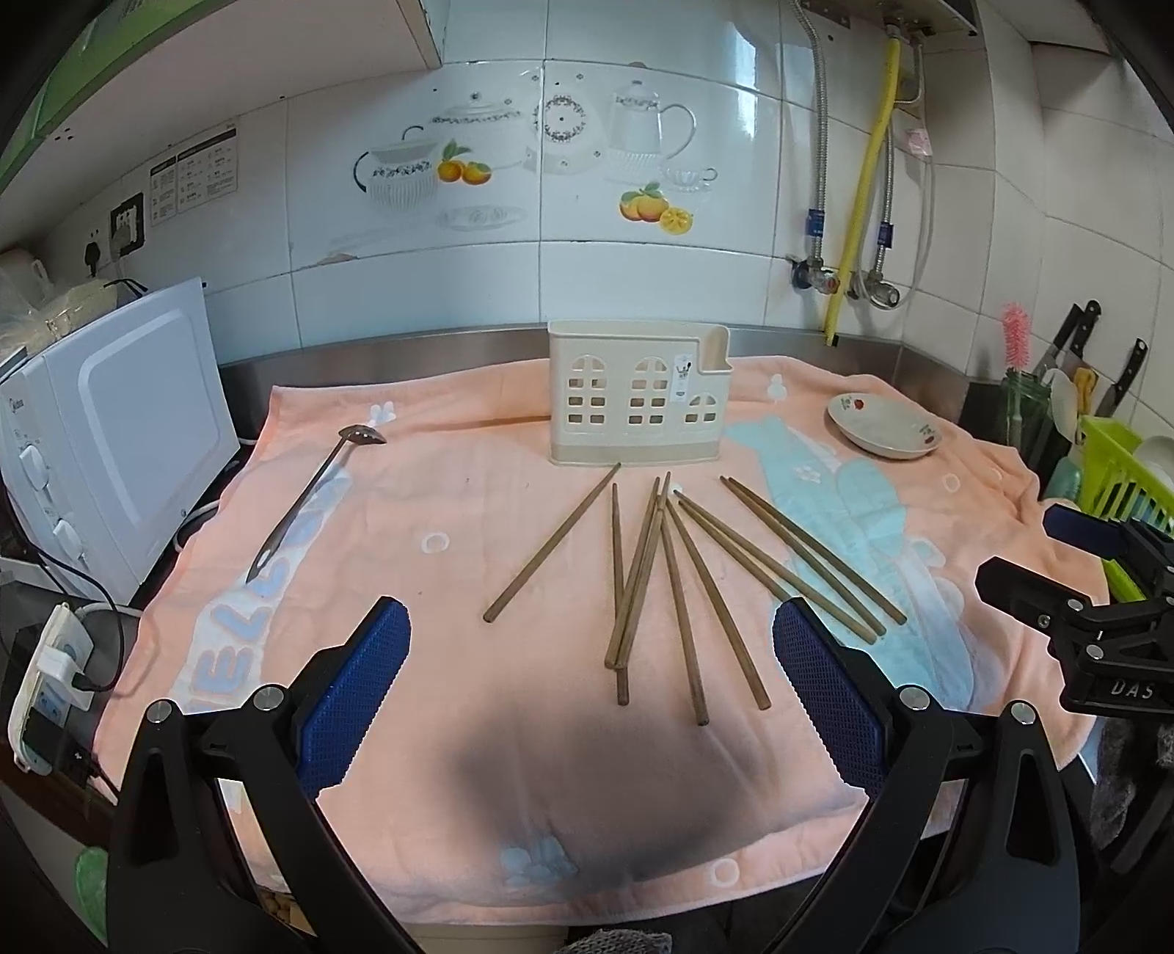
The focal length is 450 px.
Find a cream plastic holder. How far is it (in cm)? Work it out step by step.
Position in the image: (637, 392)
Edge pixels: (550, 392), (728, 390)
Apparent size = sqrt((728 - 550)**2 + (392 - 390)**2) = 178 px
True size ~ 18.7 cm
Depth = focal length * true size / apparent size = 450 * 18.7 / 178 = 47.3 cm
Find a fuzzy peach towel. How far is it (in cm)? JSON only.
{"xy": [499, 793], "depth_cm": 19.3}
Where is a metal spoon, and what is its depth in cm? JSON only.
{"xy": [356, 432], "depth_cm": 45.9}
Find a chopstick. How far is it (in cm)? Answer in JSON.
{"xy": [556, 538], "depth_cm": 37.6}
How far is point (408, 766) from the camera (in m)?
0.20
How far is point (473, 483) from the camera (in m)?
0.44
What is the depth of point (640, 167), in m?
0.47
